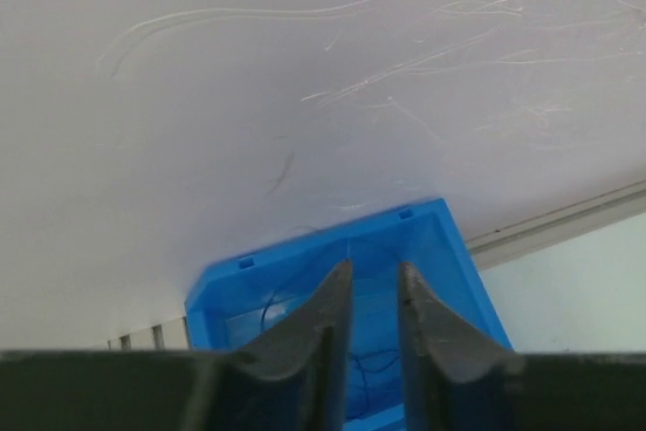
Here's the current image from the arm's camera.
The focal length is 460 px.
- Which way must you shift to be aligned with the blue bin at (248,292): left or right?
- Should be left.
- Would the hand remain short of the blue bin at (248,292) following a 20 centimetres forward move along its axis? Return a boolean.
- false
